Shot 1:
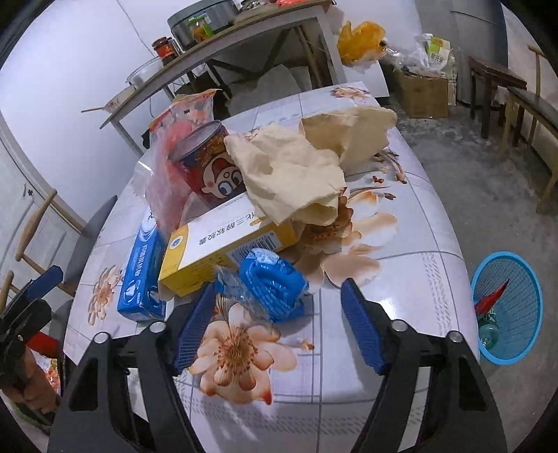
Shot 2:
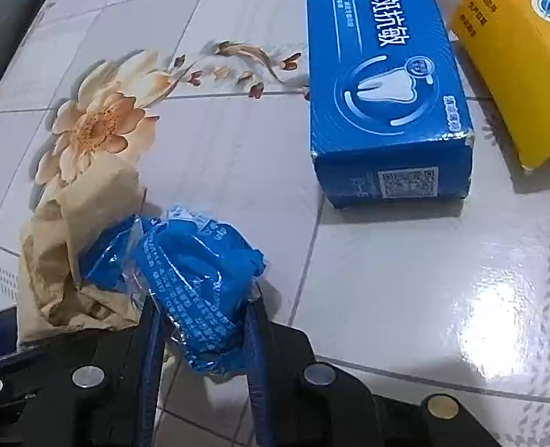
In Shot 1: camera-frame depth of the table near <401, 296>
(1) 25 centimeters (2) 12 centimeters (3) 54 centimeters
(2)
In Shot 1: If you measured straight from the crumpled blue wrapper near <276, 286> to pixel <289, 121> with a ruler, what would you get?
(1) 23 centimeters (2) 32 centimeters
(2)
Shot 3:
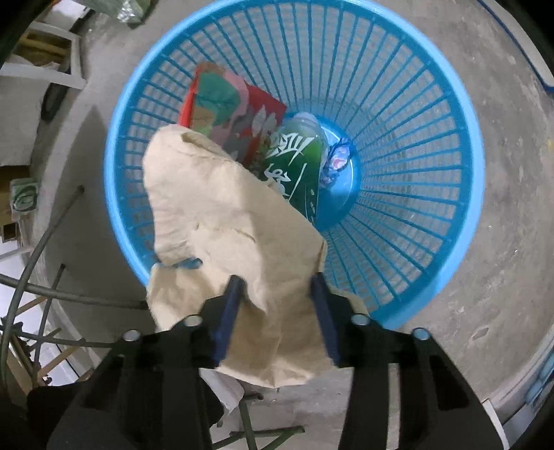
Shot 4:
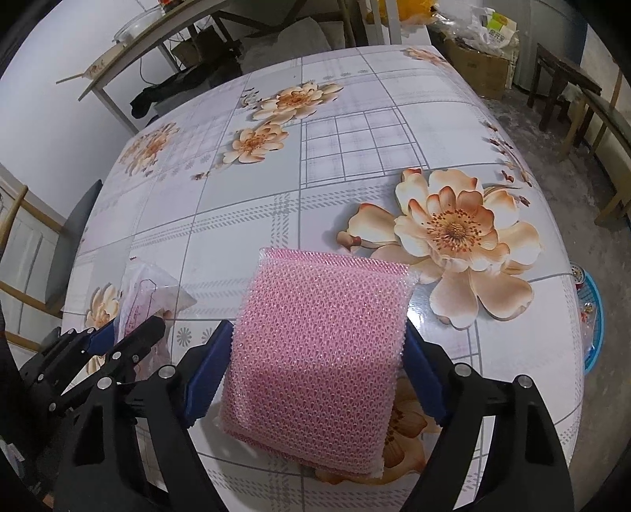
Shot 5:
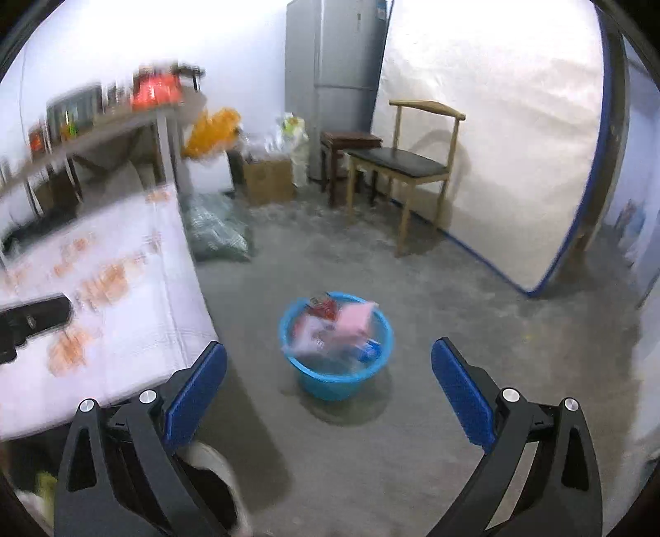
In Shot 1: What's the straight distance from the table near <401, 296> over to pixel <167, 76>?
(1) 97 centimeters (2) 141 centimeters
(1)
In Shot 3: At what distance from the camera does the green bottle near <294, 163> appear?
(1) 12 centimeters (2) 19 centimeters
(2)
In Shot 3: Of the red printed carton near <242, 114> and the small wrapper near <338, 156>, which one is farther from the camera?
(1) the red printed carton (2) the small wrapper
(2)
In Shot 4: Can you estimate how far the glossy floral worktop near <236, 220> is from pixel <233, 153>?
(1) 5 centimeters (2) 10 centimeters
(2)
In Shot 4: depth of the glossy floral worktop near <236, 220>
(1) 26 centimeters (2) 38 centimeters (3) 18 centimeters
(3)
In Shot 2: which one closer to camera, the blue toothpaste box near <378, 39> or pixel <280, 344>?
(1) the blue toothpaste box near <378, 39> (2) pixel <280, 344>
(2)
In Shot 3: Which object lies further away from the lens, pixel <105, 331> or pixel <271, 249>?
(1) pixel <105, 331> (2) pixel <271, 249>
(1)
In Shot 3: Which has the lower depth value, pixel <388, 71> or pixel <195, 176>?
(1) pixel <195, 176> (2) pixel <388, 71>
(1)
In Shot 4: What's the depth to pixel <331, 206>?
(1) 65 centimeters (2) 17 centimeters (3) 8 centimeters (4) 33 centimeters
(2)
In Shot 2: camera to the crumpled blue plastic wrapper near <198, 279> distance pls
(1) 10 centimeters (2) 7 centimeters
(1)
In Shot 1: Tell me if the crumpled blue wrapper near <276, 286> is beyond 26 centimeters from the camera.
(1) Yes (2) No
(2)
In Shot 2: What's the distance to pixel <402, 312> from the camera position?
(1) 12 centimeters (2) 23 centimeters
(1)
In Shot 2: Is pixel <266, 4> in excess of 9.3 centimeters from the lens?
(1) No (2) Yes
(2)
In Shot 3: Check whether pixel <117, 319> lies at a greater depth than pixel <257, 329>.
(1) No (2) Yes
(2)
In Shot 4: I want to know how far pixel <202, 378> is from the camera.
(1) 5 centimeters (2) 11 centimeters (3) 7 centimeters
(3)
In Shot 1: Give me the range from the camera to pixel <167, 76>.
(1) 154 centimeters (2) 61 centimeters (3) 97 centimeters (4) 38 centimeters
(2)
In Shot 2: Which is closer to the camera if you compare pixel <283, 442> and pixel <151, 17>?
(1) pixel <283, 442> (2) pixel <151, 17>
(1)
